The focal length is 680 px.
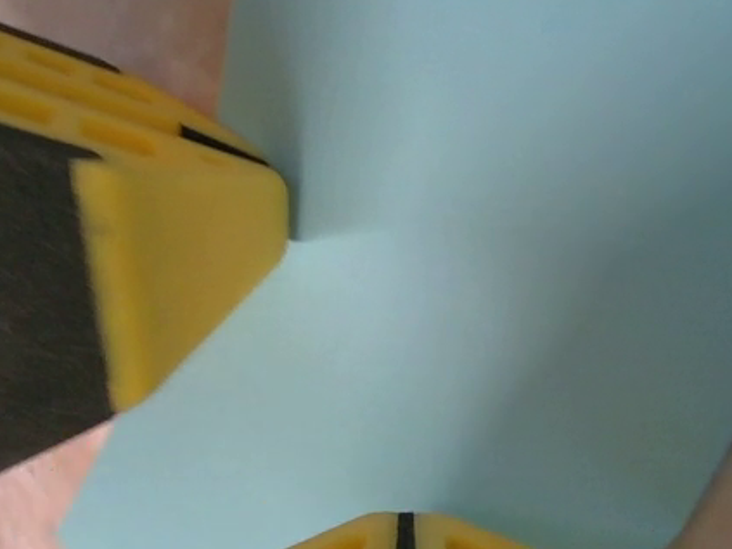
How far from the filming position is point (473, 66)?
0.088 m

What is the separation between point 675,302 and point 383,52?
0.053m

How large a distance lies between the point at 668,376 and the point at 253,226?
6.2 cm

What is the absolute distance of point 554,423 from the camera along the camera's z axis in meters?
0.090

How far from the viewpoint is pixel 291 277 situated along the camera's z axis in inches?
4.76

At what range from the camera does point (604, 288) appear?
8.2 cm

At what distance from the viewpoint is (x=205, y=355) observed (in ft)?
0.475

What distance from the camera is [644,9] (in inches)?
2.86

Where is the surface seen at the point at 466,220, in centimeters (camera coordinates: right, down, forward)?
(1.4, -0.7, 9.4)

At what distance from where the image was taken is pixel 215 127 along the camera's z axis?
0.120 metres

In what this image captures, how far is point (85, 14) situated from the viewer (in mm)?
150

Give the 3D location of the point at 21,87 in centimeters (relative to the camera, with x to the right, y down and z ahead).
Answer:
(-4.5, -2.5, 9.3)

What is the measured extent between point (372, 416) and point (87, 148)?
2.38 inches

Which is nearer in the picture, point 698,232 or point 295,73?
point 698,232

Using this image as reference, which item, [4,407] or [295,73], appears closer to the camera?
[4,407]

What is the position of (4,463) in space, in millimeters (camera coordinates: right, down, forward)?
(-47, 25, 90)

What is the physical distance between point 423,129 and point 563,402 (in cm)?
4.2

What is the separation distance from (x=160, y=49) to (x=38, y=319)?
7.1 cm

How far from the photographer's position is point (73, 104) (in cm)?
9.5

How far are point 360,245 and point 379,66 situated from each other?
27mm
